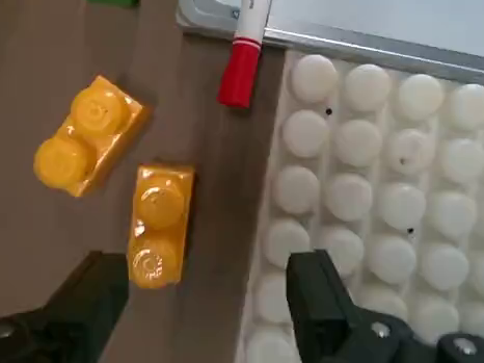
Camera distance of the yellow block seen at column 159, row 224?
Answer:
About 0.206 m.
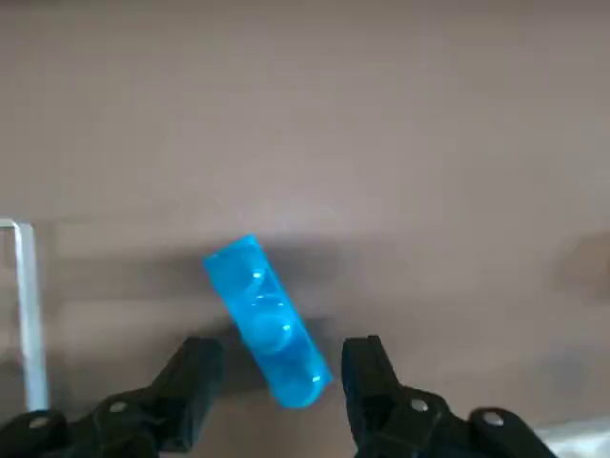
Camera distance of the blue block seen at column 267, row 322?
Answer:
About 0.187 m.
